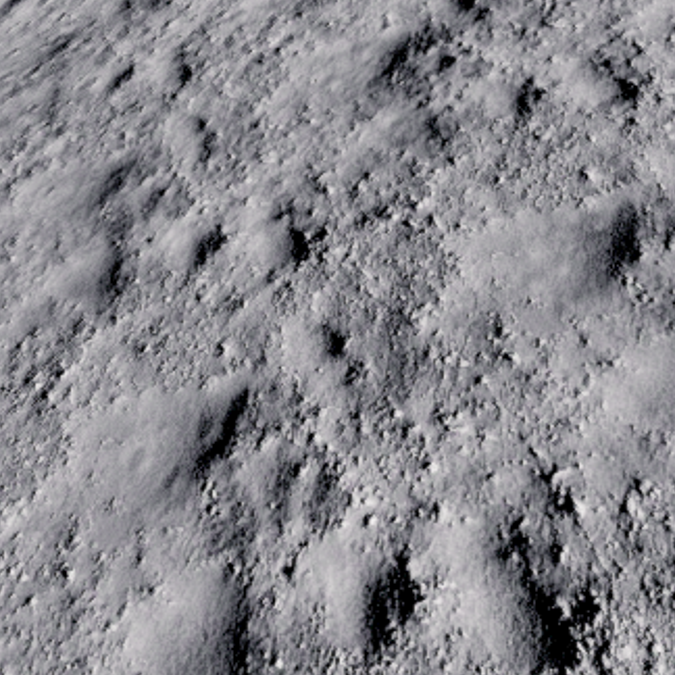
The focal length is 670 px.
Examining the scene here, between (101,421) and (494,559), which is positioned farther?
(101,421)

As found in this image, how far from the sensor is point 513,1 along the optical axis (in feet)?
30.1

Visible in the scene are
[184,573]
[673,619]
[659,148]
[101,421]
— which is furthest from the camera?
[659,148]

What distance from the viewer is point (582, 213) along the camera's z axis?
22.6 feet

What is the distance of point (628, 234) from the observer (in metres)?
6.65

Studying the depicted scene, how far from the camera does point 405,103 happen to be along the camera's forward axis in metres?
8.28

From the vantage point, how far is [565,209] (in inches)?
273

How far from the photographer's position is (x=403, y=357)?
6184mm

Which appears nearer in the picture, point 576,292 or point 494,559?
point 494,559

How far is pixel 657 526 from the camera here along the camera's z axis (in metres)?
5.13

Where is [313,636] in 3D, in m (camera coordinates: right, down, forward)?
(-0.21, 2.09, 4.91)

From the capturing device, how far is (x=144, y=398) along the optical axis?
6259mm

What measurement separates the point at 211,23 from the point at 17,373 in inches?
259

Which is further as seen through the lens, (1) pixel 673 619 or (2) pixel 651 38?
(2) pixel 651 38

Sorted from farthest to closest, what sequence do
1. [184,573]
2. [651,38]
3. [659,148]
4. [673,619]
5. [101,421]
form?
1. [651,38]
2. [659,148]
3. [101,421]
4. [184,573]
5. [673,619]

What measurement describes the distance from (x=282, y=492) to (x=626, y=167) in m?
4.79

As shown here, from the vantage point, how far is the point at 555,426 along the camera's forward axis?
5.64 metres

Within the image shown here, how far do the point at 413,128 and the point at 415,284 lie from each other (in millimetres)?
2399

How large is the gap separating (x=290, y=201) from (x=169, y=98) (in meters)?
3.06

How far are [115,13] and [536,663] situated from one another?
1117 centimetres

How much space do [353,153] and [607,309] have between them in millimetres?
3349

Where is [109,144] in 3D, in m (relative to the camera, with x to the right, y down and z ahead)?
(-3.18, -2.68, 8.72)

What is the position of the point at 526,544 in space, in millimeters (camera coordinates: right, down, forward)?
(1300, 1460, 5147)
